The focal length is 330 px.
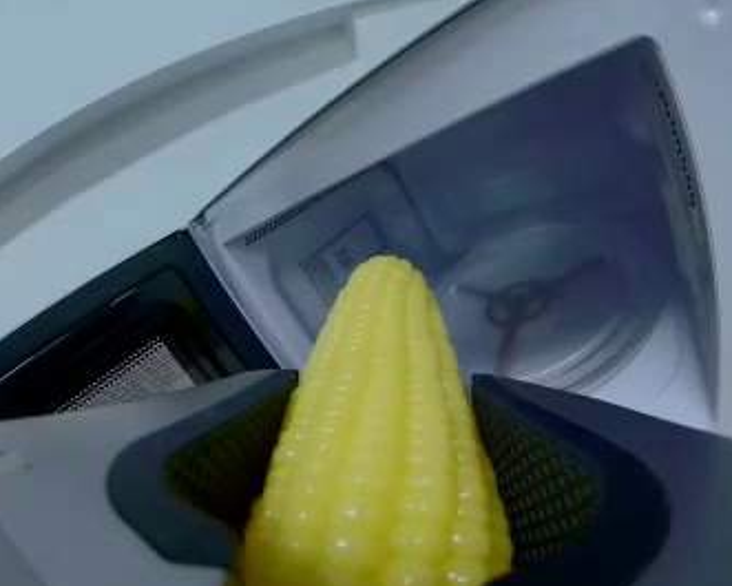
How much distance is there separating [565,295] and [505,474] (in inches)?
9.25

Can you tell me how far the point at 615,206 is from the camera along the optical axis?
11.25 inches

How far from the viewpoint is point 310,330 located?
31.5 cm

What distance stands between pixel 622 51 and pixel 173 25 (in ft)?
3.65

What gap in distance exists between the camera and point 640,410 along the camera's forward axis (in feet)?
0.50

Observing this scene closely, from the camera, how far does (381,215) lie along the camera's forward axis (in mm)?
431

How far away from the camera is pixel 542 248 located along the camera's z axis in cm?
33.6

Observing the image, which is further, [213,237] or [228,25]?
[228,25]

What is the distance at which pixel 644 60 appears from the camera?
0.06 metres

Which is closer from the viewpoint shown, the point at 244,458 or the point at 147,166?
the point at 244,458

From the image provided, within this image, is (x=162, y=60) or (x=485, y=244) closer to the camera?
(x=485, y=244)

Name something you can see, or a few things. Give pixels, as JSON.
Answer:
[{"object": "round glass plate", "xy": [531, 293]}]

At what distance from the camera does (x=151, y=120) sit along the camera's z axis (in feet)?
2.77

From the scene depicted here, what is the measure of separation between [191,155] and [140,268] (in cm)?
87.3

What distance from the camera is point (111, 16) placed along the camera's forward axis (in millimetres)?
617

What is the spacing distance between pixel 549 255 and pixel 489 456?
0.973ft

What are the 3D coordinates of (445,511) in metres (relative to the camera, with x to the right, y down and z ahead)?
(0.015, 0.046, 0.065)

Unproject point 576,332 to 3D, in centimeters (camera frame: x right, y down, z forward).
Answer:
(15.3, 3.5, 22.5)
